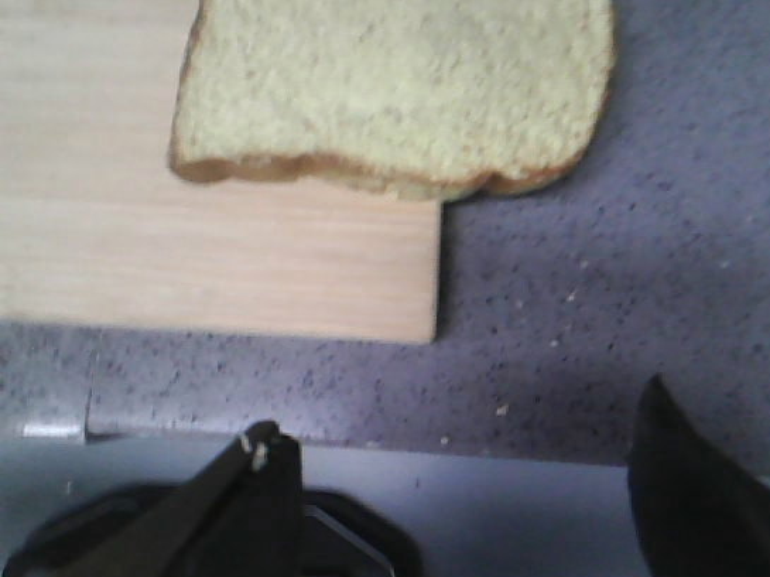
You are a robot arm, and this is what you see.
Q1. In the approach direction, what's the distance between the fingertips and the light wooden cutting board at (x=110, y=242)? Measure in centimeters.
A1. 12.4 centimeters.

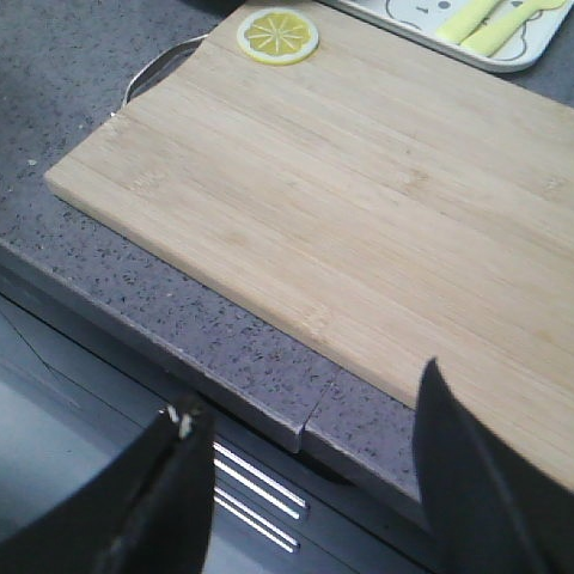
Q2. In the approach direction, what's the distance between the fingertips and the white tray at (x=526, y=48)? Measure in centimeters.
A2. 38.1 centimeters.

